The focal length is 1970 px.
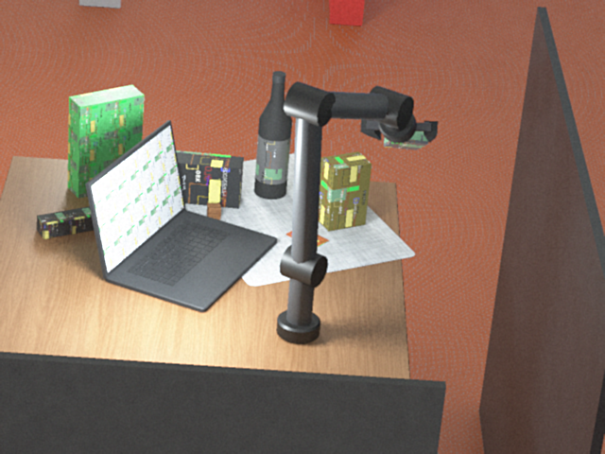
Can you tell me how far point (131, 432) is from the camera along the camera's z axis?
11.183ft

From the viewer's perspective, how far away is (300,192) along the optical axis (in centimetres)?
384.0

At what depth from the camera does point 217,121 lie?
6.294m

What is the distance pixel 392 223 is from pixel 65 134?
6.321 feet

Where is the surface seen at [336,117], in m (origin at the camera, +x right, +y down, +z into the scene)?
(0.064, -0.210, 3.786)

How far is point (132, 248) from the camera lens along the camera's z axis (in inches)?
166.84

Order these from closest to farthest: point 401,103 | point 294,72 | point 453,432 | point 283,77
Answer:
point 401,103 → point 283,77 → point 453,432 → point 294,72

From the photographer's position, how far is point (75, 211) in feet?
14.233

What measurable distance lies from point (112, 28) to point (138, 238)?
8.916 ft

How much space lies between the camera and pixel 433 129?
405.3 cm

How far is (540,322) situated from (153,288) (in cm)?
80.7

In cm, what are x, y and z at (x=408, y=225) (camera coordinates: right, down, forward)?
(31.2, -0.4, 579.3)

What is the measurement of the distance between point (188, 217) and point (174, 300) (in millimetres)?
354

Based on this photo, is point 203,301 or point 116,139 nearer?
point 203,301

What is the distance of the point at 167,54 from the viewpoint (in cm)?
671.0

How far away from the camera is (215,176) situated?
4442mm

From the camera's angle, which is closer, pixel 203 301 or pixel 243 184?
pixel 203 301

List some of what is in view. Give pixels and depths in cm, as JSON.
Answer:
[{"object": "block", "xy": [214, 210], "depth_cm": 441.4}]
